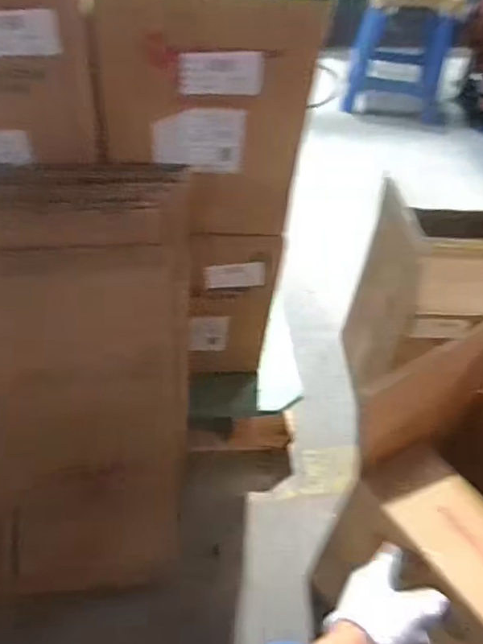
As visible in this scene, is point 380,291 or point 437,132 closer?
point 380,291

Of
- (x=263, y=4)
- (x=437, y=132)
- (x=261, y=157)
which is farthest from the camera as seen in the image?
(x=437, y=132)

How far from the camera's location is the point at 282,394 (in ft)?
2.957

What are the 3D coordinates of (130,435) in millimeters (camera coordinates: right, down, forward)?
(-163, 165, 776)

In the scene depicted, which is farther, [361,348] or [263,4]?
[361,348]

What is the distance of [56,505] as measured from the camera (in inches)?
30.83

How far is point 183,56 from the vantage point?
1.740 ft

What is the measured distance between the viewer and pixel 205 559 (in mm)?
800

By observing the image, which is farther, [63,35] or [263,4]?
[263,4]

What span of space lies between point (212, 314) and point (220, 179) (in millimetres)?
209

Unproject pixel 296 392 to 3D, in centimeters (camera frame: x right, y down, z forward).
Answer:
(9.2, 11.9, 90.9)

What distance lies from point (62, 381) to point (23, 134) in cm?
33.4

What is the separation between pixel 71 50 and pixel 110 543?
656mm

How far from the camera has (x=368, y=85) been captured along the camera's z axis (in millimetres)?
1998

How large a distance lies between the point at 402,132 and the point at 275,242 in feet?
3.974

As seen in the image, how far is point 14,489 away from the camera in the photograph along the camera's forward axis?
771mm

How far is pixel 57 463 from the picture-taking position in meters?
0.778

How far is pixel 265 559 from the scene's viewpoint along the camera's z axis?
2.681 feet

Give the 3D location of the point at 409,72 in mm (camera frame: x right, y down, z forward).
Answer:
(632, -940, 2009)

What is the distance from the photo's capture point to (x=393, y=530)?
0.573m

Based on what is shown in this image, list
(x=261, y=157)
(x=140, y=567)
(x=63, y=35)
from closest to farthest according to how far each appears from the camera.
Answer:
(x=63, y=35), (x=261, y=157), (x=140, y=567)

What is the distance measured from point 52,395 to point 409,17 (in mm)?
2004

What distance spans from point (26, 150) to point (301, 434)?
799 mm
